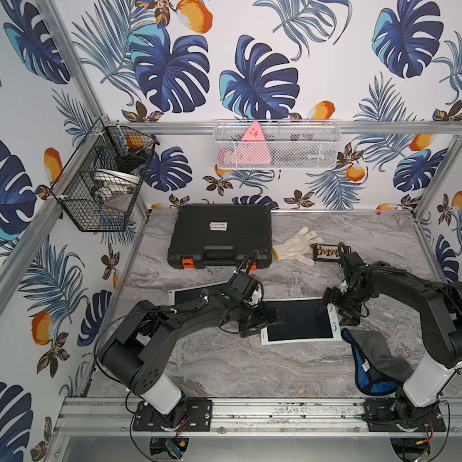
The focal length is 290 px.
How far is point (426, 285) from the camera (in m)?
0.556
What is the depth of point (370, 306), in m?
0.965
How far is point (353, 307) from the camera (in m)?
0.822
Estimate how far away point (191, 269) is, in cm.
105.7
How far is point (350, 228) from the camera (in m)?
1.191
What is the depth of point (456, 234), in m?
1.022
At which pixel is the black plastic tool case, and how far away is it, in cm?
(222, 235), 107.2 cm
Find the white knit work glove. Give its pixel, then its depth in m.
(298, 246), 1.121 m
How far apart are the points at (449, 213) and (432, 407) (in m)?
0.709
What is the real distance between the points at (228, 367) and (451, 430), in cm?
61.0
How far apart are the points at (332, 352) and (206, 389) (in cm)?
38.2
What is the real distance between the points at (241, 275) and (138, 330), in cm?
30.6
